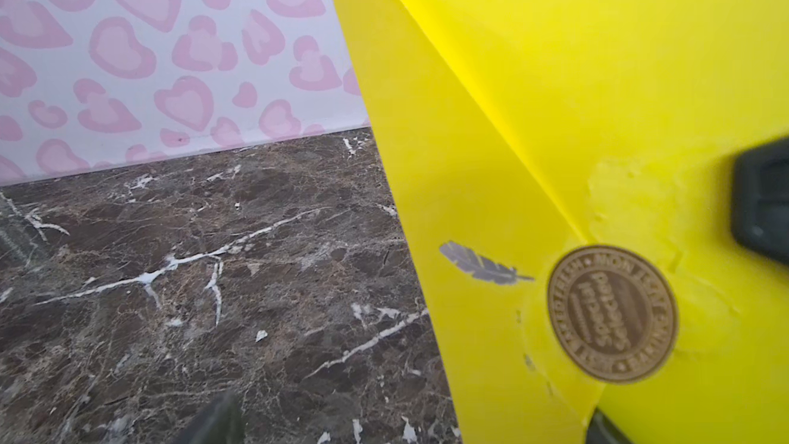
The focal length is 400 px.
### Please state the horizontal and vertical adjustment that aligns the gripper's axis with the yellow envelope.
right by 0.037 m; up by 0.083 m

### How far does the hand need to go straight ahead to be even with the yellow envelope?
0.011 m

